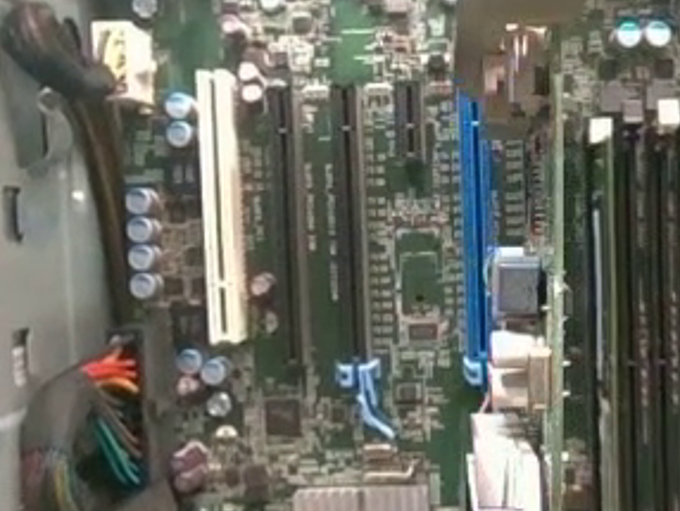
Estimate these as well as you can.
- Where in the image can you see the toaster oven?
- no toaster oven visible
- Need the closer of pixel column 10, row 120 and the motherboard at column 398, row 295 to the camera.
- pixel column 10, row 120
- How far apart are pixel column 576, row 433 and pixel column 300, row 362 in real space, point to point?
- 9.4 cm
